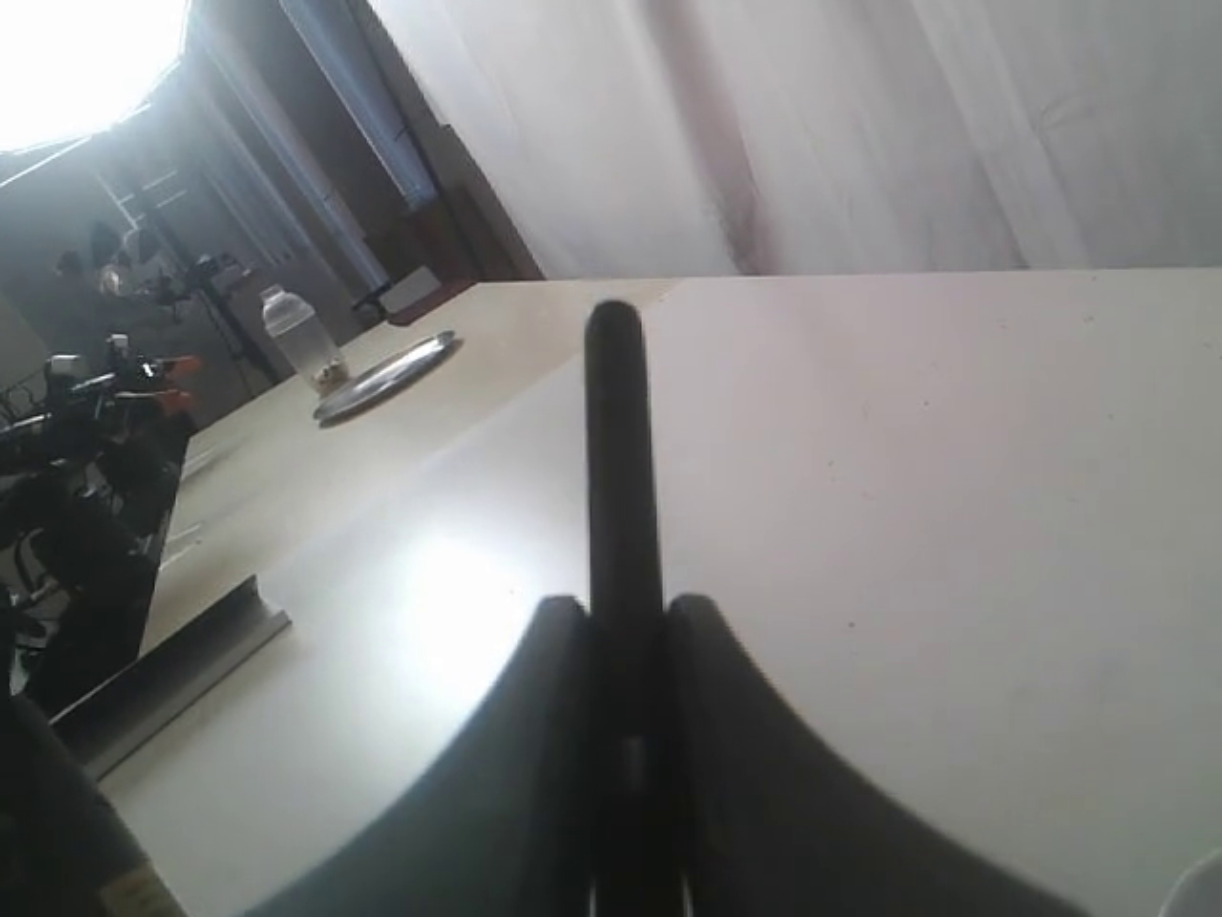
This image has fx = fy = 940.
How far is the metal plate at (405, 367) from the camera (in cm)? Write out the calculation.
True size ≈ 27.0 cm
Opposite edges: (315, 417), (459, 338)
Size in the image = √((459 − 315)² + (417 − 338)²) = 164 px
Distance from the camera = focal length × true size ÷ size in the image = 940 × 27.0 ÷ 164 = 154.8 cm
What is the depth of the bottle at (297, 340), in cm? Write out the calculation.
True size ≈ 8.9 cm
Opposite edges: (284, 351), (322, 323)
Size in the image = √((322 − 284)² + (351 − 323)²) = 47 px
Distance from the camera = focal length × true size ÷ size in the image = 940 × 8.9 ÷ 47 = 178.0 cm
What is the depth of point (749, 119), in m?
1.013
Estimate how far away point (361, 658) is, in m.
0.618
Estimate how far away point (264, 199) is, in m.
4.148
